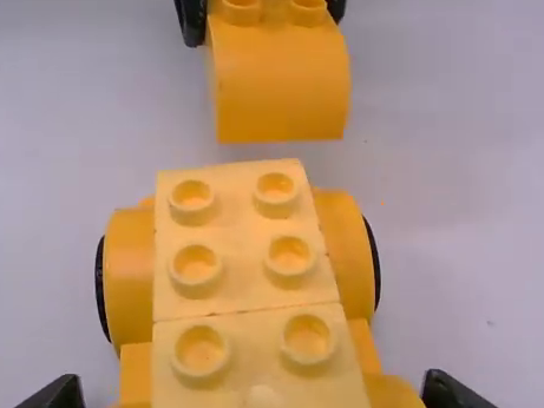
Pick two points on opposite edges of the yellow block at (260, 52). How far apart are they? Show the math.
True size ~ 3.3 cm
Edge pixels: (208, 54), (346, 49)
Size in pixels = sqrt((346 - 208)**2 + (54 - 49)**2) = 138 px
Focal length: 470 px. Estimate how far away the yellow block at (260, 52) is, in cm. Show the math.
Depth = focal length * true size / size in pixels = 470 * 3.3 / 138 = 11.2 cm
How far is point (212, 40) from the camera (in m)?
0.107
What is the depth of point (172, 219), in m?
0.091
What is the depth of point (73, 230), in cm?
14.1
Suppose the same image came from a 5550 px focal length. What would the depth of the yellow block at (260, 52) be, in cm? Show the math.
Depth = focal length * true size / size in pixels = 5550 * 3.3 / 138 = 132.7 cm
